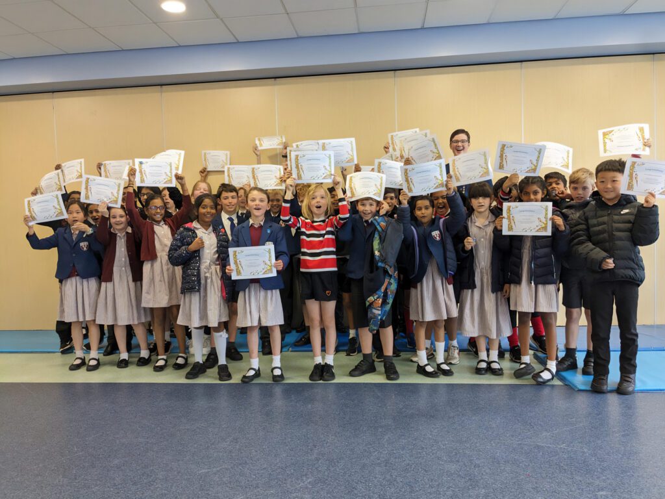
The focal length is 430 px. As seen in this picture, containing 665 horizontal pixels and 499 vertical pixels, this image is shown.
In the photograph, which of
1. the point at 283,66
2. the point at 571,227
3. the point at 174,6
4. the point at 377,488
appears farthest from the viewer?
the point at 283,66

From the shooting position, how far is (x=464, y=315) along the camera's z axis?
11.6ft

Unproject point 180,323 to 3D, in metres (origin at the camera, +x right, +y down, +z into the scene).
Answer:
(-1.29, 0.63, 3.69)

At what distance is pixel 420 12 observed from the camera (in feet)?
15.0

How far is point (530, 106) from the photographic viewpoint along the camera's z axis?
17.0ft

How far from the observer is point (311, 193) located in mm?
3520

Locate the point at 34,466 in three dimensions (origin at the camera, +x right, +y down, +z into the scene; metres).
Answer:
(-1.58, 1.15, 2.30)

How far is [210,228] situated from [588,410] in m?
3.11

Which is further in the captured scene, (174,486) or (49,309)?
(49,309)

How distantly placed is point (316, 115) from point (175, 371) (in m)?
3.41

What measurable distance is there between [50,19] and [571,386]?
593 centimetres

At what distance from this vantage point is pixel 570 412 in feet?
9.08

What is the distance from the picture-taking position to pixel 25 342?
16.8 feet

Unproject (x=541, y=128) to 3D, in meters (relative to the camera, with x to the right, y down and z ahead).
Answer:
(2.50, -1.45, 5.18)

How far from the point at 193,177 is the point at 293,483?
4.46 m

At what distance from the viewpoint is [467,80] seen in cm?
524

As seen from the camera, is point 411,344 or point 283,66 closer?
point 411,344

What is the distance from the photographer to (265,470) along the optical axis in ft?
7.14

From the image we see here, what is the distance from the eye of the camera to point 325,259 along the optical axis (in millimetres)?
3469

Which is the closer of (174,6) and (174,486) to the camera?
(174,486)

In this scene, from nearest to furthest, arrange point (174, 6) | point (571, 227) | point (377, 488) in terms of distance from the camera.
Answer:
point (377, 488) < point (571, 227) < point (174, 6)

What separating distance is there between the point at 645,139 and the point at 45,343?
662 centimetres

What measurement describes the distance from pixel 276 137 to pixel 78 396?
10.7 feet
